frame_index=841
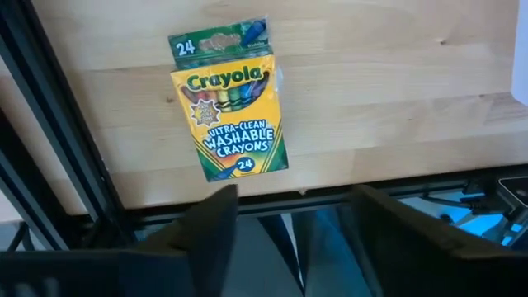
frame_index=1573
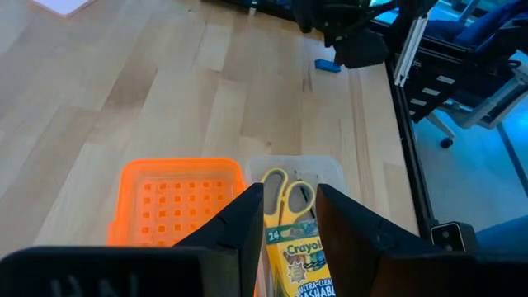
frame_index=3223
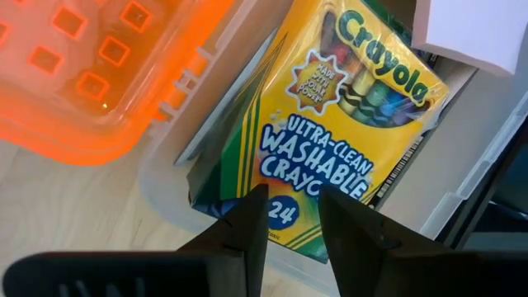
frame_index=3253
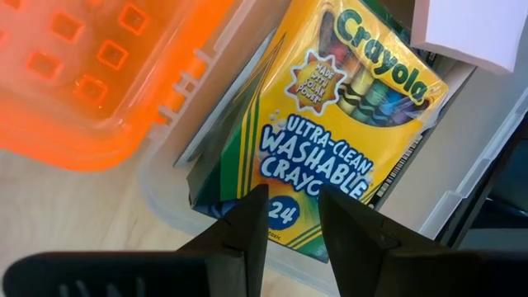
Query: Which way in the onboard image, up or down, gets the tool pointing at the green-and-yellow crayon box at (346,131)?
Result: up
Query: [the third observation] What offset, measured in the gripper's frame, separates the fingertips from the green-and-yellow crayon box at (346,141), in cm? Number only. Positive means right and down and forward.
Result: (2.2, -2.3, 0.5)
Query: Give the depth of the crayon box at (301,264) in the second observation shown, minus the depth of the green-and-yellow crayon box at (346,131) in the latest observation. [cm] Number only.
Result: 17.5
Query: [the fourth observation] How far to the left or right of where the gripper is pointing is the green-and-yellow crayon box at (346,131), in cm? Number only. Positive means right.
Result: 2.2
